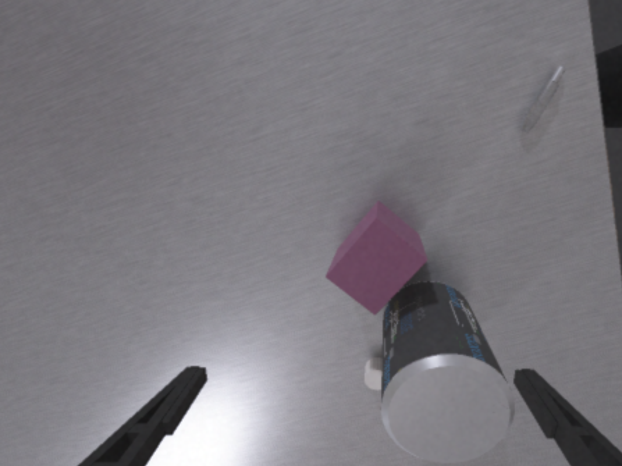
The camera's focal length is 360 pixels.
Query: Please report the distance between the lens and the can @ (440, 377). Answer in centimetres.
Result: The camera is 17.6 centimetres from the can @ (440, 377).
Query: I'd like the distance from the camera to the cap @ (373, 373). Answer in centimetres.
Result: Its depth is about 28.8 centimetres.
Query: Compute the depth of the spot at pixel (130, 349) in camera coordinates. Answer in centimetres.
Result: Close to 35.3 centimetres.
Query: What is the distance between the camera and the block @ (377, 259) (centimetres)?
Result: Depth: 21.7 centimetres.
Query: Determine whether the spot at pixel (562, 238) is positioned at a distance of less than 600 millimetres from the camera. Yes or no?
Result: Yes
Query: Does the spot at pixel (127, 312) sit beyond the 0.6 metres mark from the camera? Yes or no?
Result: No
